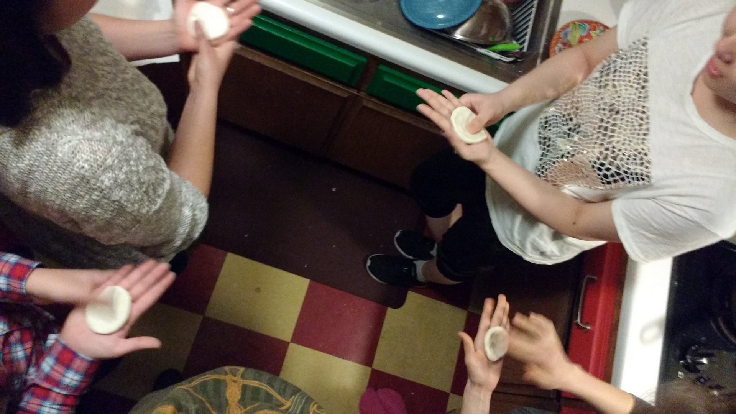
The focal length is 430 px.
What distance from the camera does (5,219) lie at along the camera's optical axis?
0.66 metres

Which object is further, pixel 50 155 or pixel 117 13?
pixel 117 13

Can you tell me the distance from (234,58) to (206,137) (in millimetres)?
399

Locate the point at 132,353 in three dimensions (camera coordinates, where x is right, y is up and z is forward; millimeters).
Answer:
(-646, -402, 1170)

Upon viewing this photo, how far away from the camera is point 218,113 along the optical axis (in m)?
1.29

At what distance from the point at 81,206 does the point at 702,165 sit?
2.46 feet

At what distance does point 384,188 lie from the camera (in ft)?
4.70

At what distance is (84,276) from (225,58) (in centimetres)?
39

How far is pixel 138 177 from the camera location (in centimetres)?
46

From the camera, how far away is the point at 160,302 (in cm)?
120

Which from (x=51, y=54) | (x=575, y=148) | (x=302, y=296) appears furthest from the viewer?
(x=302, y=296)

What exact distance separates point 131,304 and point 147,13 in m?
0.63

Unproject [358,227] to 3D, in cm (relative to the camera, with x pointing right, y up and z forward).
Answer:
(-3, -7, 138)

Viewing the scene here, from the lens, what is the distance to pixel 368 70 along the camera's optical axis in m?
0.92

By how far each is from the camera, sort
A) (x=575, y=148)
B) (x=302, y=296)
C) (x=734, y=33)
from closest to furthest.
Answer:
(x=734, y=33) < (x=575, y=148) < (x=302, y=296)

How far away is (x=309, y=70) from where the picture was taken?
99 centimetres

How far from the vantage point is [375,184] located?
1.43 meters

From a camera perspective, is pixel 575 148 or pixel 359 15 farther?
pixel 359 15

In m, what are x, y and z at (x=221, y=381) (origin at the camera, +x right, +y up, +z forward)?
(-0.28, -0.33, 0.80)

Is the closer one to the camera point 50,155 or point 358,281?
point 50,155

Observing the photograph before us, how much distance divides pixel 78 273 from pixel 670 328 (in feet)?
3.12

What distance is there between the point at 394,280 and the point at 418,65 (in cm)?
69

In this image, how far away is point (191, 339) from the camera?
47.2 inches
